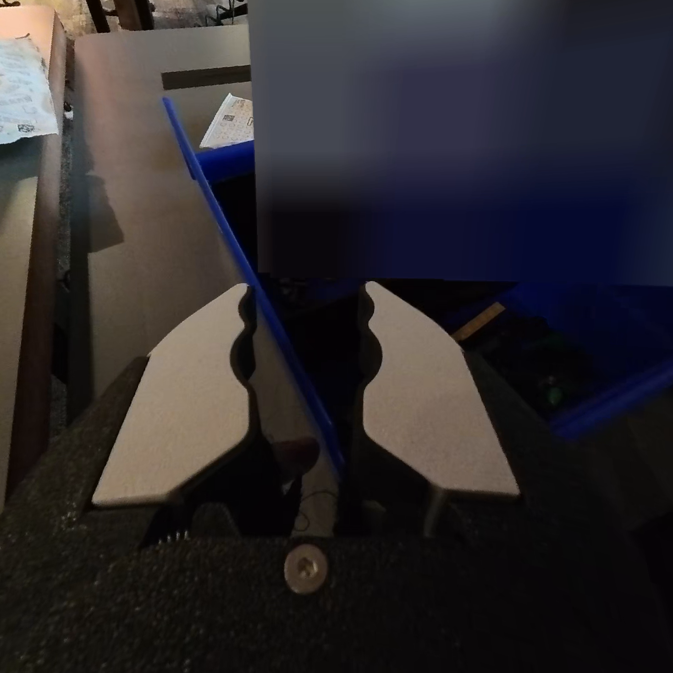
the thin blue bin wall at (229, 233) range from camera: 16.4 centimeters
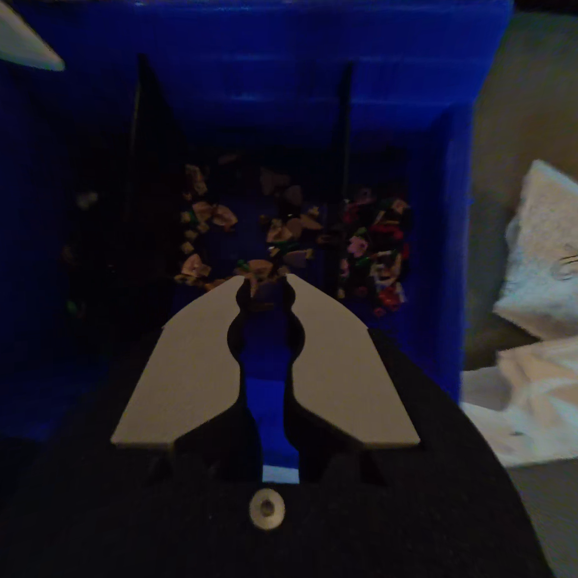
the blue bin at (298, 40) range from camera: 16.2 centimeters
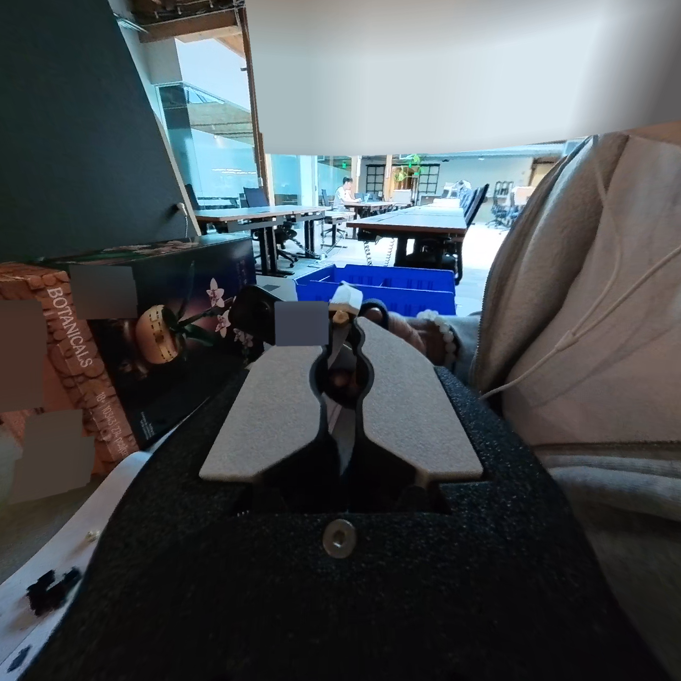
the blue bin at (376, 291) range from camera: 47.7 centimeters
